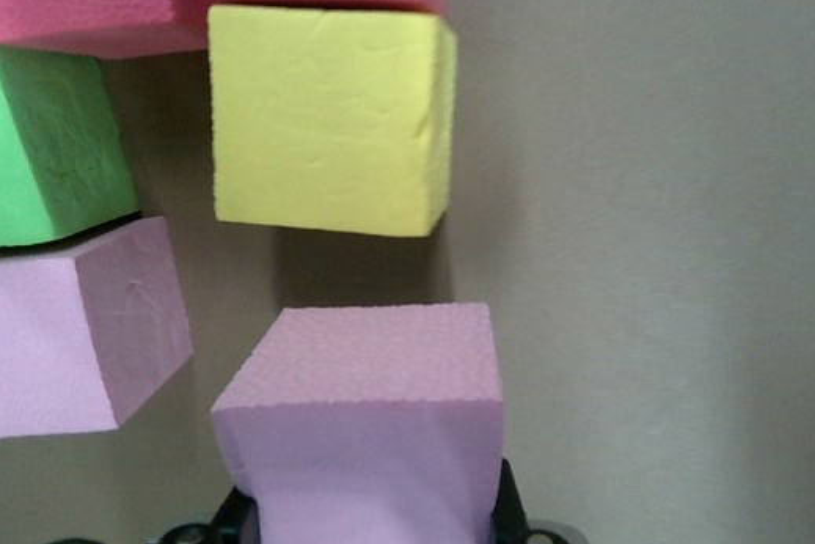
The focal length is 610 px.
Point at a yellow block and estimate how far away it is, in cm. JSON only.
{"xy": [332, 101], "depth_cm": 16.2}
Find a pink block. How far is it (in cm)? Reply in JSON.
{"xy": [357, 420], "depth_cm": 12.2}
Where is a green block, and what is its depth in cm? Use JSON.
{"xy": [18, 161], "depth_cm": 17.9}
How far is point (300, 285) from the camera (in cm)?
24.0
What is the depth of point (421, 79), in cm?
15.7
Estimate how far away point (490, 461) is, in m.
0.124
